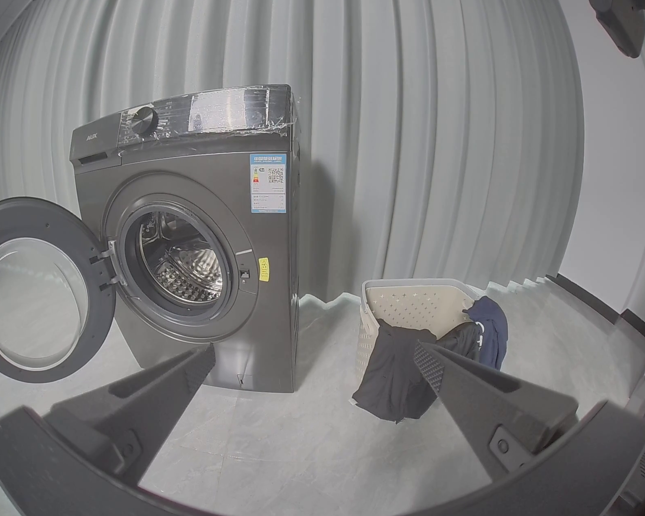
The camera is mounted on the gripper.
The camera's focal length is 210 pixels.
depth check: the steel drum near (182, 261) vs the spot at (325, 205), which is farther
The spot at (325, 205)
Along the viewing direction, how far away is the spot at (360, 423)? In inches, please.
21.9 in
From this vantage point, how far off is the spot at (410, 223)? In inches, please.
39.0 in
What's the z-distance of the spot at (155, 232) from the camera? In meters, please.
0.673 m
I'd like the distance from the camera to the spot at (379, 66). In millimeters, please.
693 mm
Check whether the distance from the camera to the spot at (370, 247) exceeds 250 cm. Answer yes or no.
No
